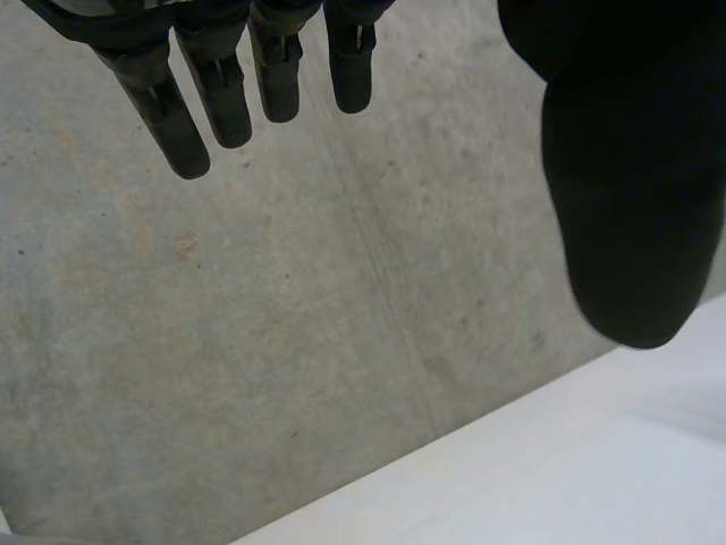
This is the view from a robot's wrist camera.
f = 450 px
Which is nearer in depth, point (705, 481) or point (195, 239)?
point (705, 481)
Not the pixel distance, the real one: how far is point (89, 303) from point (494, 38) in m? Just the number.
0.746
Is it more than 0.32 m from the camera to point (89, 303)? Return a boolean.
true
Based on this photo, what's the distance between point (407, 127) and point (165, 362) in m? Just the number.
0.500
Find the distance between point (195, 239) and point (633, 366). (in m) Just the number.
0.675
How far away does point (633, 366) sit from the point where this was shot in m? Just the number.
0.674
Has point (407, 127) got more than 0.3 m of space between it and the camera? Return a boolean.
true
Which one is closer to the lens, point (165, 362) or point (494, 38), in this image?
point (165, 362)
